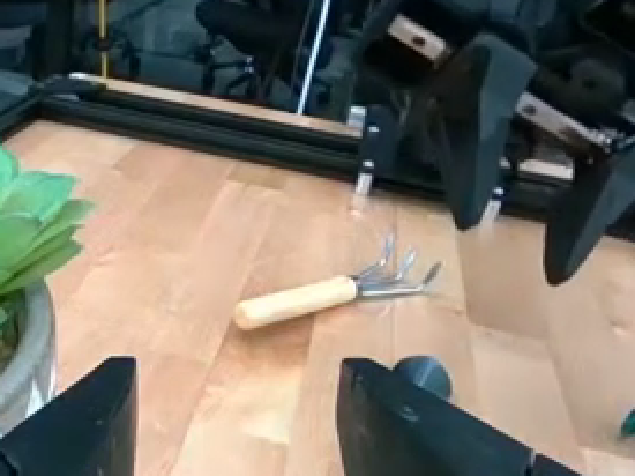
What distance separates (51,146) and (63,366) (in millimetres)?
318

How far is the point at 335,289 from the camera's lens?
470 mm

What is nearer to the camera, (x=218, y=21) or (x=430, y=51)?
(x=430, y=51)

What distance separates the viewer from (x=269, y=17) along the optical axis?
2.752 meters

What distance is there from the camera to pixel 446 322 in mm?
496

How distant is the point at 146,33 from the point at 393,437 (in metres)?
3.475

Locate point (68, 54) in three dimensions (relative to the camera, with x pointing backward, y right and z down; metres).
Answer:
(-2.336, -0.807, -0.599)

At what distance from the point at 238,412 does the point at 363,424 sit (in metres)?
0.285

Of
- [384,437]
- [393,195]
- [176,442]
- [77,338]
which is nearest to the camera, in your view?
[384,437]

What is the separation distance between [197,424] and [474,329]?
210 millimetres

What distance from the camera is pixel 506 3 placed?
1.178ft

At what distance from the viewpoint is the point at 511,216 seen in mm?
683

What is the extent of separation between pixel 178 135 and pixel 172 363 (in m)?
0.346

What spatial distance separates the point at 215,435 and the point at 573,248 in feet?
0.604

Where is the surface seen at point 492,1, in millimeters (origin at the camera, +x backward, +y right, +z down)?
(-356, 75, -105)

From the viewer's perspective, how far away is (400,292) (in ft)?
1.697

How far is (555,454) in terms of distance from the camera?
397 millimetres

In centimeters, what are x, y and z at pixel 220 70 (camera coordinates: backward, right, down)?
(-319.8, -42.1, -71.5)

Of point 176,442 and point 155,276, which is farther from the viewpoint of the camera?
point 155,276

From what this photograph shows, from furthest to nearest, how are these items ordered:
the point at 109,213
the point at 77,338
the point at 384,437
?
1. the point at 109,213
2. the point at 77,338
3. the point at 384,437

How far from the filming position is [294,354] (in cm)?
42.6

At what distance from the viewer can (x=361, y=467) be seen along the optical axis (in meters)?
0.094

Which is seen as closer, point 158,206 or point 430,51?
point 430,51
